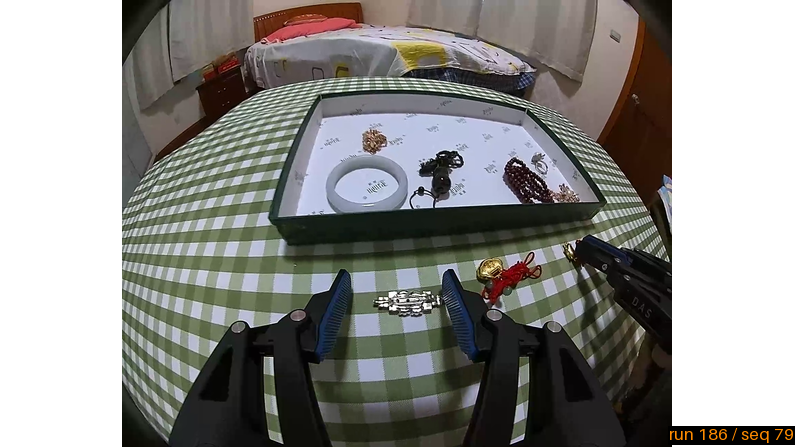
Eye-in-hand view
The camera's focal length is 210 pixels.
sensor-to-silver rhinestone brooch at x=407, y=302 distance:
12.5 centimetres.
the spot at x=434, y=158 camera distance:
21.0 centimetres.
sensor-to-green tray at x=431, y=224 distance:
13.9 centimetres.
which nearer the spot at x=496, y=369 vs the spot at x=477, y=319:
The spot at x=496, y=369.
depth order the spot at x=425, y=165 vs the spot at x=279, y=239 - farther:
The spot at x=425, y=165.
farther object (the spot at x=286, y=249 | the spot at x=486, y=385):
The spot at x=286, y=249.
